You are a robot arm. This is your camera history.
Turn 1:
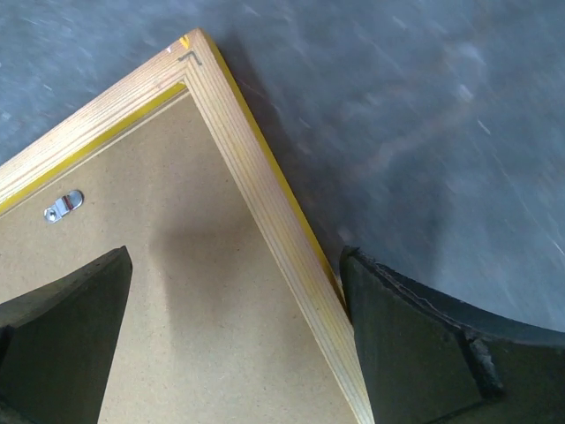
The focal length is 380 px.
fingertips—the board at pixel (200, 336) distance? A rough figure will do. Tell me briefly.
It's 44 mm.
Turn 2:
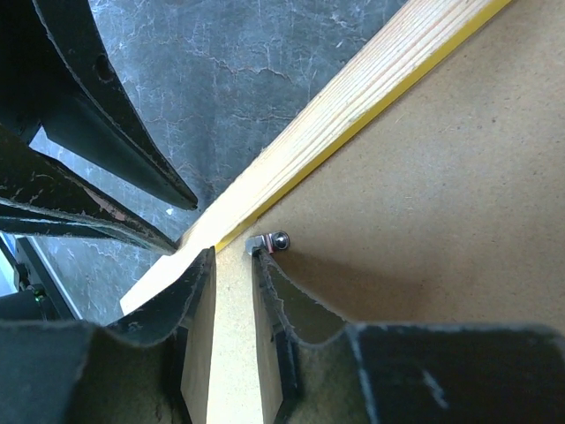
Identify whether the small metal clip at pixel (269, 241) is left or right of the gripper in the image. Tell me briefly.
From what I can see, right.
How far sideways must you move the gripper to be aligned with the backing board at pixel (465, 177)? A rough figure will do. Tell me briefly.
Looks like 61 mm to the right.
